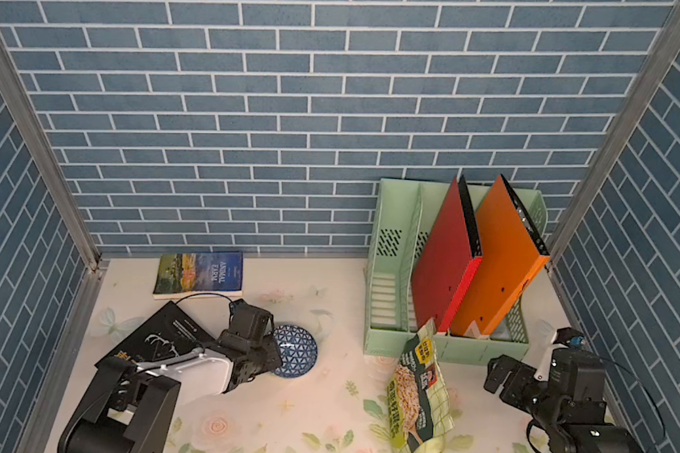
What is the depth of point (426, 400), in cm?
80.0
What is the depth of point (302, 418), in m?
0.953
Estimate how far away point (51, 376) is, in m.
1.065
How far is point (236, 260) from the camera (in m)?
1.216
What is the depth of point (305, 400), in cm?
97.9
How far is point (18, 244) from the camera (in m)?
0.961
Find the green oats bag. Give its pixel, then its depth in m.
(420, 420), 0.810 m
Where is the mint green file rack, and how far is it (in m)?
(404, 213), 1.064 m
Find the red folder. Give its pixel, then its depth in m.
(443, 273), 0.832 m
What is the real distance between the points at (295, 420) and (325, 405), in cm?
6.8
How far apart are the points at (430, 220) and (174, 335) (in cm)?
60.8
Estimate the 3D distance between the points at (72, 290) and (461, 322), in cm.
91.9
